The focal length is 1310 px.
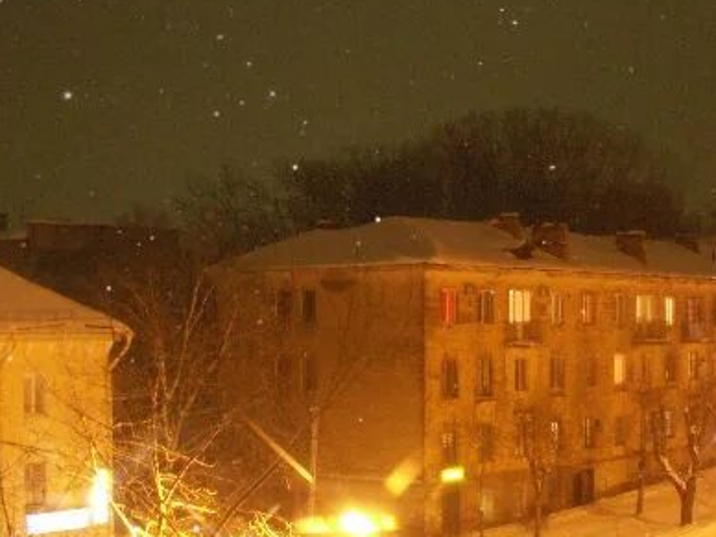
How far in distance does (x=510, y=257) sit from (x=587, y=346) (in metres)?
5.40

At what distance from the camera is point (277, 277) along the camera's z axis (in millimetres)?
45552

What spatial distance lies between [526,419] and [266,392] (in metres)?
8.71

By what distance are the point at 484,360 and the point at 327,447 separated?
5.96m

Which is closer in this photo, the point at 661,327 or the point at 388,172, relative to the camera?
the point at 661,327

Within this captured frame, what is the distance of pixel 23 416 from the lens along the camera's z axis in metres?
31.8

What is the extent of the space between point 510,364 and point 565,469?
4987mm

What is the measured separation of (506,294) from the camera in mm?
44554

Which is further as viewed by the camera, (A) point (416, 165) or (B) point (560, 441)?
(A) point (416, 165)

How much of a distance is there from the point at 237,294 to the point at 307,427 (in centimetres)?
558

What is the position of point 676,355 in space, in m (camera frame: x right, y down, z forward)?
(13.00, 3.53, 52.92)

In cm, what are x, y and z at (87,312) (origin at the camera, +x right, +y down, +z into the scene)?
(-687, 115, 3379)

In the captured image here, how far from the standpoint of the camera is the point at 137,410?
1782 inches

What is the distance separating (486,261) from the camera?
43.2 metres

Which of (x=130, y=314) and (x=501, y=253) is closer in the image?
(x=501, y=253)

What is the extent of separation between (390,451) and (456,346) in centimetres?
404

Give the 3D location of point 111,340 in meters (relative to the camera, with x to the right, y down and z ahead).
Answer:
(-6.30, 1.86, 33.94)

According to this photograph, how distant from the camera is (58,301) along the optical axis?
34.0 meters

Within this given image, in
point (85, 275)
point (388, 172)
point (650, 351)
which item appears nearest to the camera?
point (650, 351)

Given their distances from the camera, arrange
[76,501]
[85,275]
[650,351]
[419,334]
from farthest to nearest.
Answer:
1. [85,275]
2. [650,351]
3. [419,334]
4. [76,501]

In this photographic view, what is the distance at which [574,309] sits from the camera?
47414mm

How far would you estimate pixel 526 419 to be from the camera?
4279 cm

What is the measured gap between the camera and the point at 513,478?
44.0 meters
